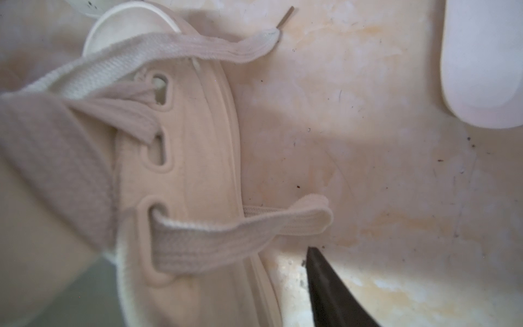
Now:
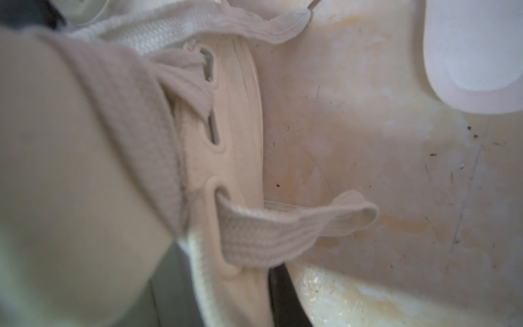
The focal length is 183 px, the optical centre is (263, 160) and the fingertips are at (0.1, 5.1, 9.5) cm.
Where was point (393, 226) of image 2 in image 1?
[406, 224]
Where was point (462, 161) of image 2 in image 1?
[462, 167]
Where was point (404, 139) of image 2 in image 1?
[417, 146]
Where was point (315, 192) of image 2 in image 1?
[336, 193]
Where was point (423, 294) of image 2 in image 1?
[430, 283]
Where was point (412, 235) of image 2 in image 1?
[421, 232]
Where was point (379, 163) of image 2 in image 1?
[395, 167]
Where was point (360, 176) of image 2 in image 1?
[378, 178]
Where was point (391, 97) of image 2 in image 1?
[407, 107]
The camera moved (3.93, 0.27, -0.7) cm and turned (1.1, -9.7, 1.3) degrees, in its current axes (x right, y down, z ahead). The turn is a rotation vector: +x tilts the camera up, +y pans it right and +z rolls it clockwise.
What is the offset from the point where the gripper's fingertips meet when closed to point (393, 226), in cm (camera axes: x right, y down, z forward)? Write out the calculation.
Match in image 1: (406, 224)
Lens distortion: small
Corrected for the turn = (406, 224) rotated by (-1.1, 9.7, -1.3) degrees = (467, 235)
Disparity in x = 467 - 393 = 74 px
Pixels from centre = 467 - 263 = 204 px
Depth = (focal length × move right - pixels from centre × move ahead) / disparity = (183 × 3.93 - 204 × (-0.7)) / 74 = (719.19 - (-142.8)) / 74 = 861.99 / 74 = 11.6 cm
Right of the camera ≈ 8.2 cm
Down from the camera ≈ 3.9 cm
From the fingertips = (right, down, depth) - fingertips = (8.2, 3.9, 11.6) - (0.1, 5.1, 9.5) = (8.1, -1.2, 2.1) cm
Between the fingers? no
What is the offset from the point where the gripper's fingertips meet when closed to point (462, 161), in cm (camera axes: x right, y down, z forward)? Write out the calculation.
Match in image 1: (462, 167)
Lens distortion: small
Corrected for the turn = (462, 167) rotated by (-1.1, 9.7, -1.3) degrees = (546, 167)
Disparity in x = 546 - 462 = 84 px
Pixels from centre = 546 - 263 = 283 px
Depth = (focal length × move right - pixels from centre × move ahead) / disparity = (183 × 3.93 - 283 × (-0.7)) / 84 = (719.19 - (-198.1)) / 84 = 917.29 / 84 = 10.9 cm
Right of the camera = (x - centre x) × depth / focal length = (462 - 263) × 10.9 / 183 = 11.9 cm
Down from the camera = (y - centre y) × depth / focal length = (161 - 160) × 10.9 / 183 = 0.1 cm
From the fingertips = (right, down, depth) - fingertips = (11.9, 0.1, 10.9) - (0.1, 5.1, 9.5) = (11.8, -5.0, 1.4) cm
Between the fingers? no
